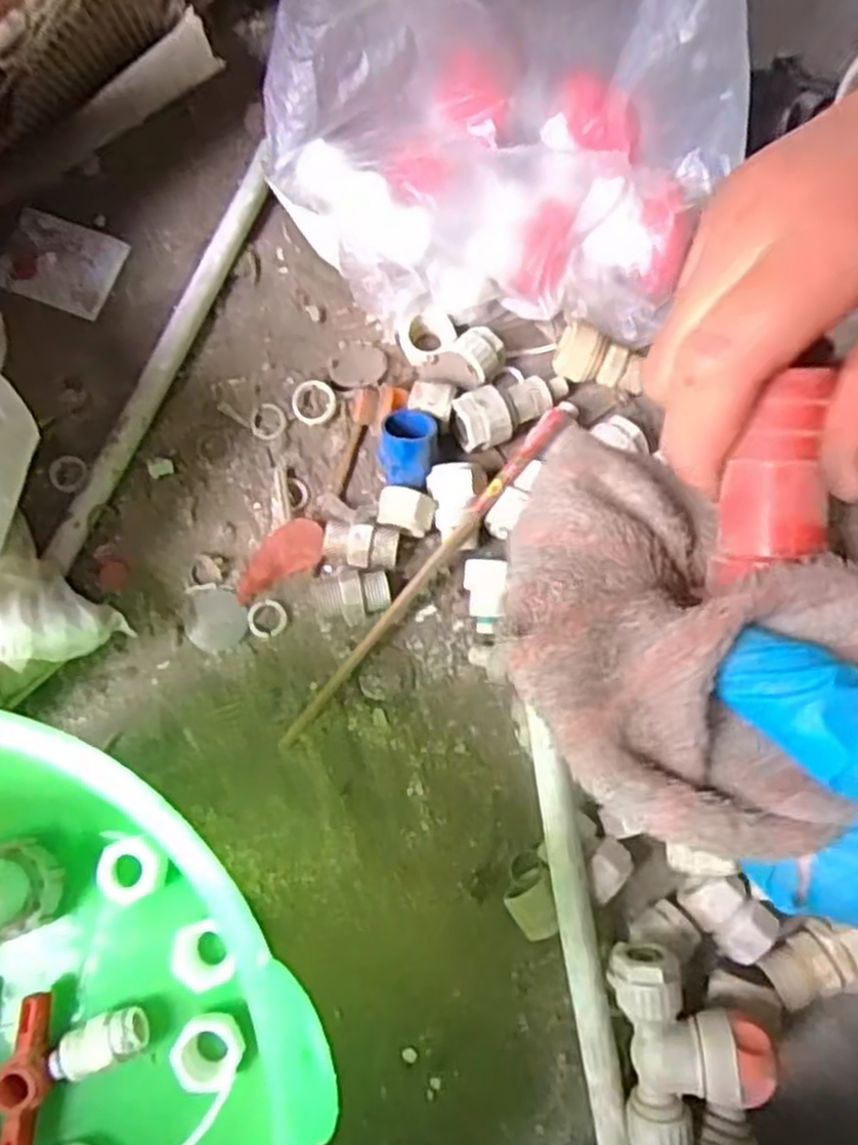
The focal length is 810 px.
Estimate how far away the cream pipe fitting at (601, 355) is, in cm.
46.5
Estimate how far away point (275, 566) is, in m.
0.438
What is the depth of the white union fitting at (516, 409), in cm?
45.5
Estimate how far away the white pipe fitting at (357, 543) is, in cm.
44.4
